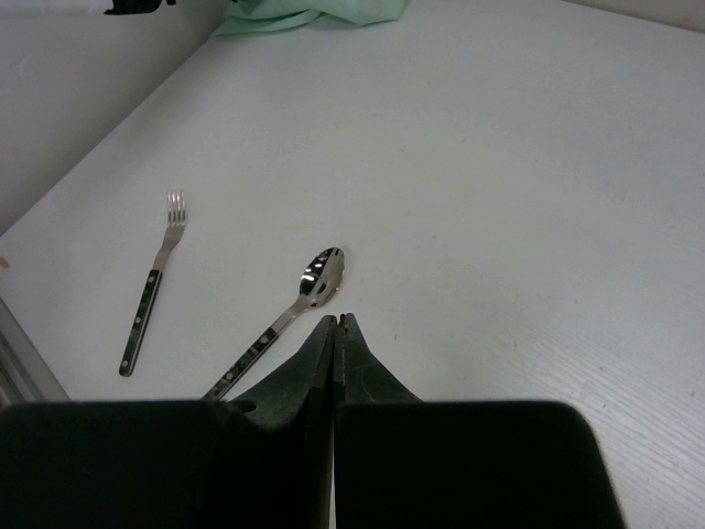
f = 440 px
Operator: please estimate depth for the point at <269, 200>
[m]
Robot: about 0.490 m
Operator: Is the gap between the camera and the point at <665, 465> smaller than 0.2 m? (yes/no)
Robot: no
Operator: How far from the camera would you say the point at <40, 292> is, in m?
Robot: about 0.523 m
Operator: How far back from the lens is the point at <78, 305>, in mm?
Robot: about 498 mm
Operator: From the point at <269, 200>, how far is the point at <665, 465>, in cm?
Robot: about 42.3 cm
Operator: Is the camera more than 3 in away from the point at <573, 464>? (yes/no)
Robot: no
